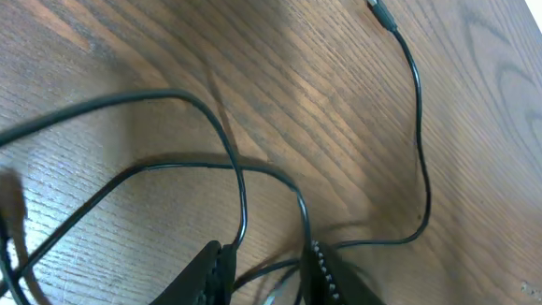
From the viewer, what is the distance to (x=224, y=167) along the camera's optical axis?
204 mm

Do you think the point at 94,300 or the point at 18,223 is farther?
the point at 94,300

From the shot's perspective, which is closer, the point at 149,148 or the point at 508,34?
the point at 149,148

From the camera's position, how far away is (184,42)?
0.606 ft

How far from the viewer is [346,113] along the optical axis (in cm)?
25.3

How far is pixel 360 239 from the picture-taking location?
0.899 feet

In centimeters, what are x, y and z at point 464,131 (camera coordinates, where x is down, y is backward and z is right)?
(-2.4, -34.1, 21.9)

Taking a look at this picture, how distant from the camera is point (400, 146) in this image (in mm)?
289

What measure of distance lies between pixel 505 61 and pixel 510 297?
331 millimetres

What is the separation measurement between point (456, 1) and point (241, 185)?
0.298m

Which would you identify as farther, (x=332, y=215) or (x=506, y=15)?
(x=506, y=15)

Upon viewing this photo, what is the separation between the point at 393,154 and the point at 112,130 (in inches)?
9.30

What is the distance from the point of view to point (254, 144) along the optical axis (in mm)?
214

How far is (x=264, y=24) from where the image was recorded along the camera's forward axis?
0.210 metres

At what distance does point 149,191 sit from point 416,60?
0.264m

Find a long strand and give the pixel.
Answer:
[420, 123]

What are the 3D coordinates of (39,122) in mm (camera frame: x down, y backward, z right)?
(-16, -153, -118)

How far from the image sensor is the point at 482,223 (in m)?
0.378
